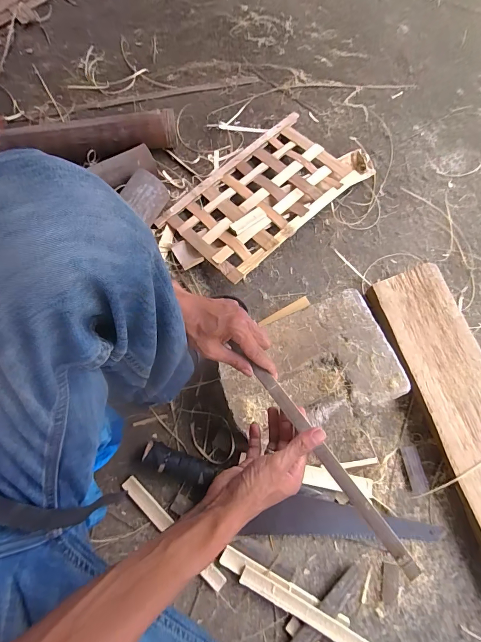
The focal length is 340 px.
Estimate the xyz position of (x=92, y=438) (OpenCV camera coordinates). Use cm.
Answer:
(-13.7, 10.8, 30.8)

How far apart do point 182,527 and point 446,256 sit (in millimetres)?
696

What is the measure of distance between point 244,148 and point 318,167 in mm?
167

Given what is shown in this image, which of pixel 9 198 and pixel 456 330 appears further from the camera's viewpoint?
pixel 456 330

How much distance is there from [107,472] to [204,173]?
2.043ft

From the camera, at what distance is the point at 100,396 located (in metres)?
0.29

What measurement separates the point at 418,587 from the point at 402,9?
1.25 metres

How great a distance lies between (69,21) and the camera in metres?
0.85

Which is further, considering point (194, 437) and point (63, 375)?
point (194, 437)

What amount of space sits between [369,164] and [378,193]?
0.07 meters

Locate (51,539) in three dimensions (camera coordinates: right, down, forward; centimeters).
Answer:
(-20.6, 23.8, 35.9)

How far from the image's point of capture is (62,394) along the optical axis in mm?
239

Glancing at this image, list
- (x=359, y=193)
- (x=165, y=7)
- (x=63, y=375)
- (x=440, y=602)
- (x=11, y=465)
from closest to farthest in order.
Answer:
(x=63, y=375)
(x=11, y=465)
(x=440, y=602)
(x=359, y=193)
(x=165, y=7)

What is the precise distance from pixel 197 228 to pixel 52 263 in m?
0.56

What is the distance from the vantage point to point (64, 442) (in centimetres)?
27.9

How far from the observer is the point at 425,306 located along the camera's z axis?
2.049ft

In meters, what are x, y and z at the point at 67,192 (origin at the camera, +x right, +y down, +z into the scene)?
(-0.087, -0.065, 0.170)

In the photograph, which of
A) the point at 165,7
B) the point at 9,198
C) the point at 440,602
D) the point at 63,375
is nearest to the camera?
the point at 9,198

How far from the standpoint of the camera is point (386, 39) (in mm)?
839

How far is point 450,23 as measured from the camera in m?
0.86

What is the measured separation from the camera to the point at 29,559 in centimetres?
34.1

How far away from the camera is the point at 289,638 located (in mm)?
530

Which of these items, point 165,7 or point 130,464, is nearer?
point 130,464
